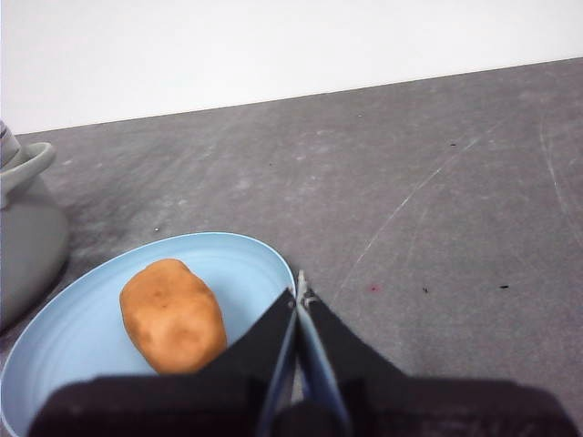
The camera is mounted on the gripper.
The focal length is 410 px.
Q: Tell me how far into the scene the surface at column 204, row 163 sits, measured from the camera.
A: ~57.7 cm
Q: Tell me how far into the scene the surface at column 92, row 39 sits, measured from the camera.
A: ~77.2 cm
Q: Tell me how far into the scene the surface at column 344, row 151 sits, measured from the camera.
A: ~52.6 cm
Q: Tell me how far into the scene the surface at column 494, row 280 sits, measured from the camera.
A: ~29.6 cm
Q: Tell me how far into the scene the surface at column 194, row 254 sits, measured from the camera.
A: ~36.9 cm
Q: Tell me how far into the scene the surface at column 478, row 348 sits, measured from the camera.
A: ~25.3 cm
